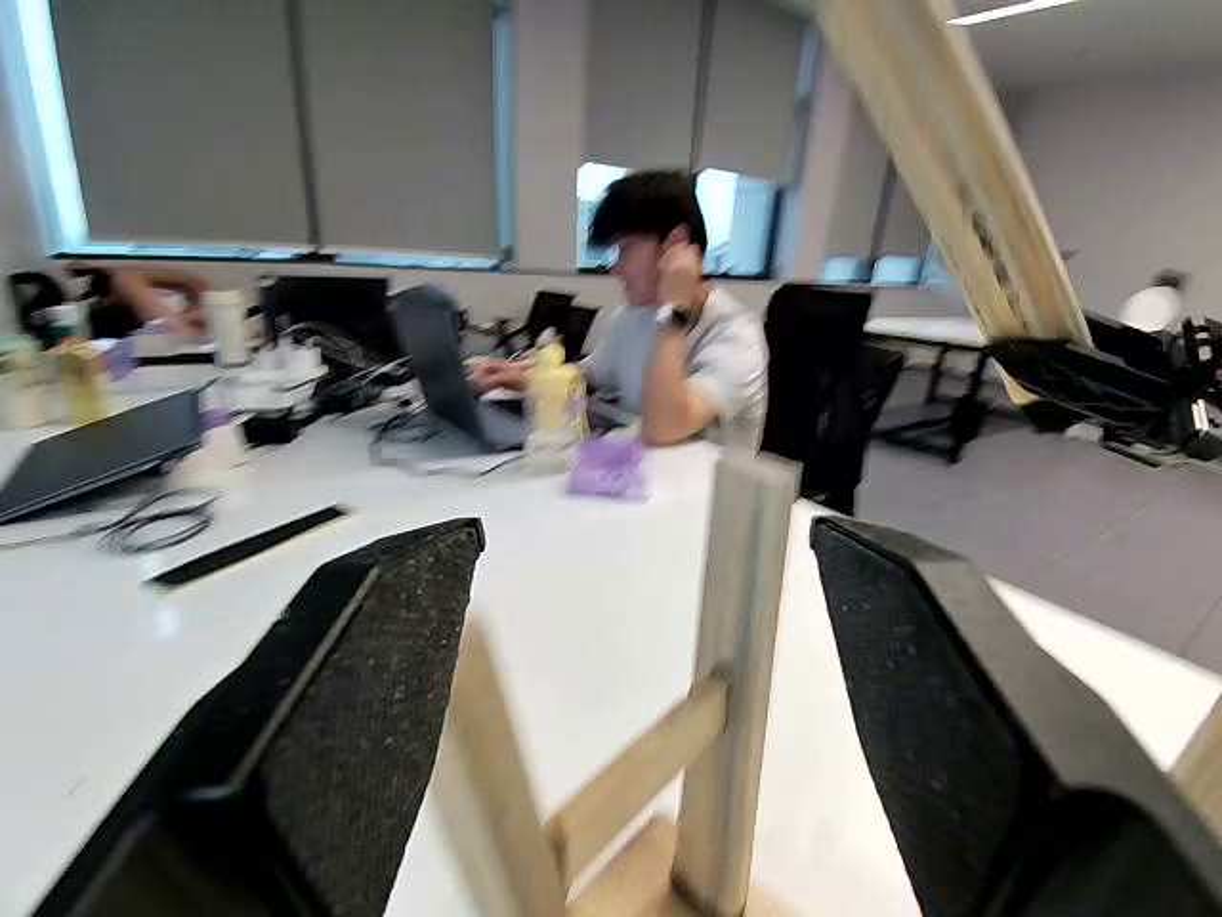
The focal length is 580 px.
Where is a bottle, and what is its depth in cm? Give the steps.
Pixel: (554, 381)
Edge pixels: (527, 405), (582, 406)
Size in the image = sqrt((582 - 527)^2 + (406 - 405)^2) = 55 px
Real size: about 8.1 cm
Distance = focal length * real size / size in the image = 580 * 8.1 / 55 = 85.4 cm
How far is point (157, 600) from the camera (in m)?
0.53
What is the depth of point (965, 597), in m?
0.06
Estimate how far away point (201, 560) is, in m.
0.59
